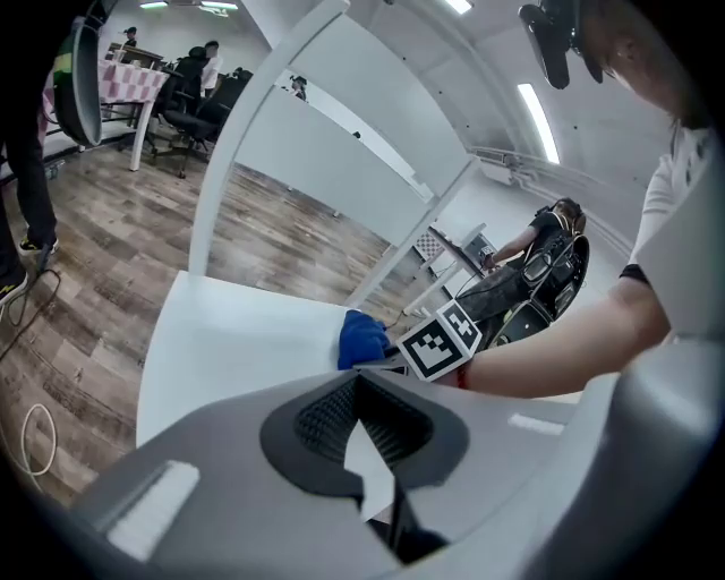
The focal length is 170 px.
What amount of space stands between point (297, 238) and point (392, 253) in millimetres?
1224

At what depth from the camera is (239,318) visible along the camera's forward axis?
0.233m

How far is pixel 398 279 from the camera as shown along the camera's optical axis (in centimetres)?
224.8

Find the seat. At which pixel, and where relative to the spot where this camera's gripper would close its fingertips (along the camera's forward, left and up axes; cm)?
[238, 340], offset (10.1, 17.9, -2.3)

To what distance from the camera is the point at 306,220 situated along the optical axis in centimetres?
173.9

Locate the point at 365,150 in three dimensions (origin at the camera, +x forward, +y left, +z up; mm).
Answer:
(198, -11, 188)

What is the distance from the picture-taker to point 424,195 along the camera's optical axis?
287 mm

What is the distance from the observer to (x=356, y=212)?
26.4 cm

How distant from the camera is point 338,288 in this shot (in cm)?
126.3

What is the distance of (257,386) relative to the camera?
0.188 metres

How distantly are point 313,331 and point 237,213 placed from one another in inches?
50.83

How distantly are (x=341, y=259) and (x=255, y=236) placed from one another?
0.783 metres

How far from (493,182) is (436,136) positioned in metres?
4.841

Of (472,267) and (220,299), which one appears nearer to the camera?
(220,299)

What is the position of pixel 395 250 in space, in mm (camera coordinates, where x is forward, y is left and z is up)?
(352, -81, 77)

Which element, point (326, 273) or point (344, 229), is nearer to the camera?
point (326, 273)

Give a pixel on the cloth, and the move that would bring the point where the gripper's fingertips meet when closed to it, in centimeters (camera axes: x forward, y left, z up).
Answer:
(363,338), offset (18.1, -0.1, -3.5)

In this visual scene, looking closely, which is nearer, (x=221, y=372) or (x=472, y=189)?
(x=221, y=372)

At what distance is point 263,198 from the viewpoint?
1475mm
